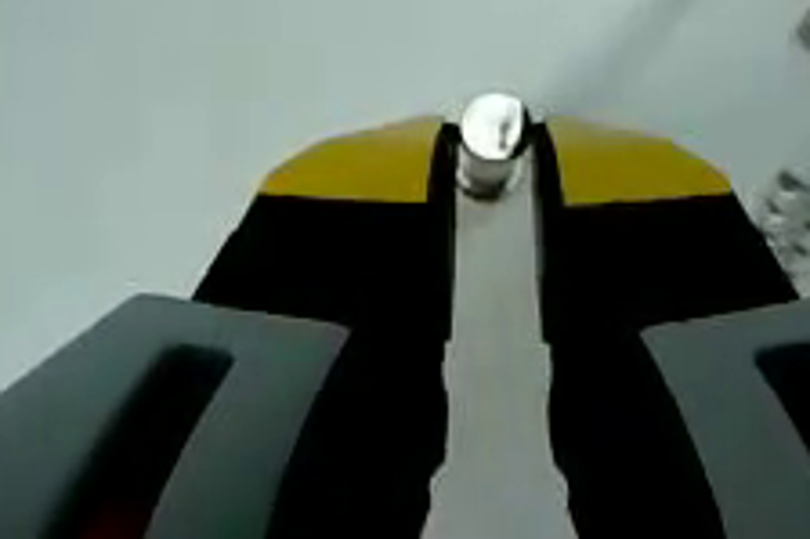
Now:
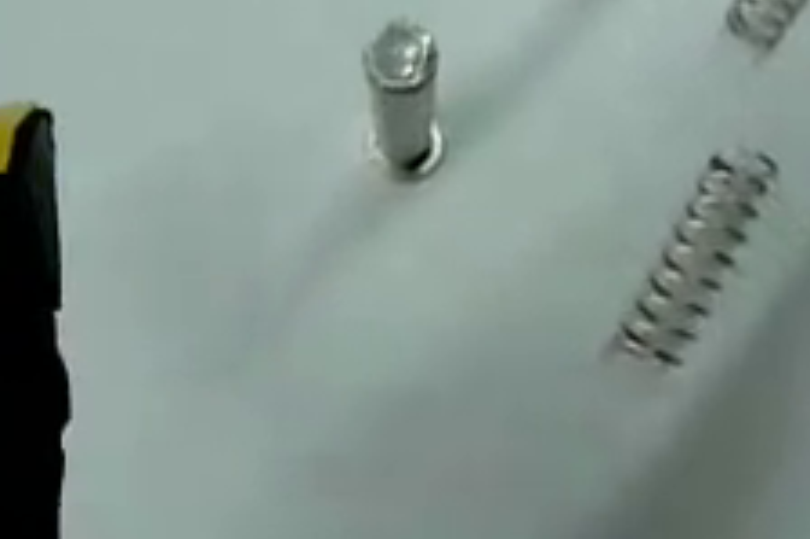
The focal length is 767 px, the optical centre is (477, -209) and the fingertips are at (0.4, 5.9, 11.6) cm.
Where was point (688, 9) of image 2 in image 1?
[761, 21]
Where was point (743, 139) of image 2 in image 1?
out of view
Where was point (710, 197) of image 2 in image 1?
[779, 215]
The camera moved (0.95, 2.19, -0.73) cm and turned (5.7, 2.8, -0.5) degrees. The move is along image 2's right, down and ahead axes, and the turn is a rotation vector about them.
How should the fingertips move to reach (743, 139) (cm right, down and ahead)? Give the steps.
Match in image 1: out of view, so can't triangulate
Depth by eye ≈ 16.3 cm
Right of the camera ≈ 6.4 cm
Down from the camera ≈ 8.4 cm
From the fingertips = (right, down, depth) − fingertips = (6.4, 8.4, 16.3) − (0.4, 5.9, 11.6) = (6.0, 2.5, 4.7) cm
Is that point where the fingertips would close? no
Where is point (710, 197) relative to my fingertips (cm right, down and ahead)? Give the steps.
Match in image 1: (779, 215)
Lens distortion: too large to triangulate
Depth by eye ≈ 15.3 cm
Right of the camera ≈ 5.4 cm
Down from the camera ≈ 9.3 cm
From the fingertips = (right, down, depth) − fingertips = (5.4, 9.3, 15.3) − (0.4, 5.9, 11.6) = (5.0, 3.4, 3.7) cm
Is that point where the fingertips would close? no
